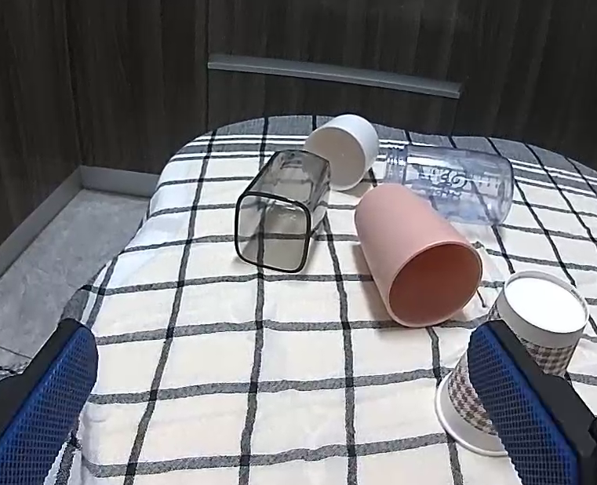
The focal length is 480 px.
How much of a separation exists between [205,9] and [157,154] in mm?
412

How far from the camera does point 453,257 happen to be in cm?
33.4

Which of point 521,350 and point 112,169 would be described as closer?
point 521,350

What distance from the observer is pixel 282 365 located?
30.3cm

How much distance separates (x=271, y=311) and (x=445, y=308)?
12.8cm

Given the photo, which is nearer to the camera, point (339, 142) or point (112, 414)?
point (112, 414)

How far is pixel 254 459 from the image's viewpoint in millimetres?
245

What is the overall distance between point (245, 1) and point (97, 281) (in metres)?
0.834

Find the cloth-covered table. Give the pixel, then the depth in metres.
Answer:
[289, 445], 0.254 metres

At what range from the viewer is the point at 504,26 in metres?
0.918

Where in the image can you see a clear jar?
[453,182]

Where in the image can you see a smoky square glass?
(285,221)

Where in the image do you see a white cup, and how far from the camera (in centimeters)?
(345,148), 46.5 centimeters

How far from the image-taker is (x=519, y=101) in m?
1.013

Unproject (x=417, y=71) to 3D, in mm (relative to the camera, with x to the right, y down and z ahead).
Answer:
(271, -380, 1012)

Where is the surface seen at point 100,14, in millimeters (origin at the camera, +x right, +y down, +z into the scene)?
(-485, -547, 1009)

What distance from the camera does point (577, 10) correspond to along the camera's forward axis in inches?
33.84

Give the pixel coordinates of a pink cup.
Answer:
(418, 257)

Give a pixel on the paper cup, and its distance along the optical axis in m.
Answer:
(550,324), 0.213 m

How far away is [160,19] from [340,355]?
97.3 cm

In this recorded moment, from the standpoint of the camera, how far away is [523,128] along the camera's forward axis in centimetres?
104.8

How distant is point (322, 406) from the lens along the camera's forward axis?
0.915 feet

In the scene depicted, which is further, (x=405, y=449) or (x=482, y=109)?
(x=482, y=109)
